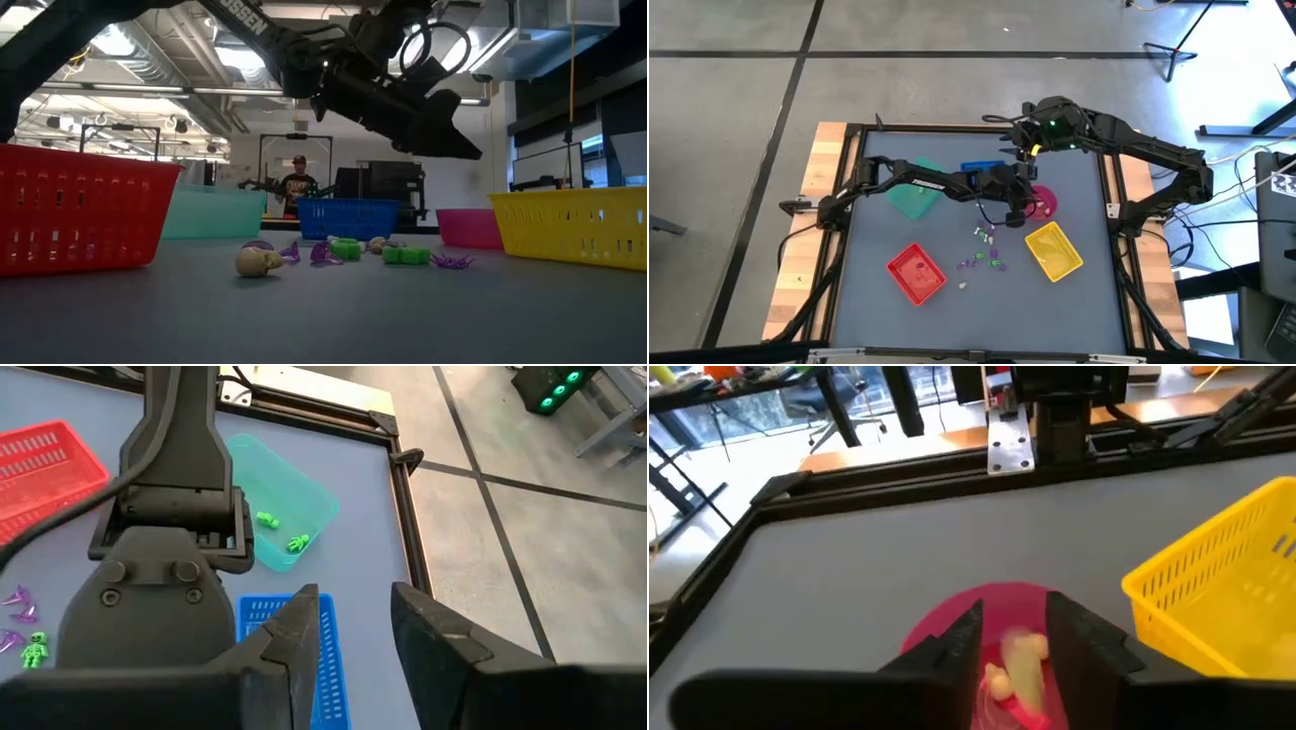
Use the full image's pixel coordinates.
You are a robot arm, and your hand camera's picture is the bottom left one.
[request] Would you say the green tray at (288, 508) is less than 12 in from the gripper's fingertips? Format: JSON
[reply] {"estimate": false}
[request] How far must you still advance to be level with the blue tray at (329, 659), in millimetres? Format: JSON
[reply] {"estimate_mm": 217}
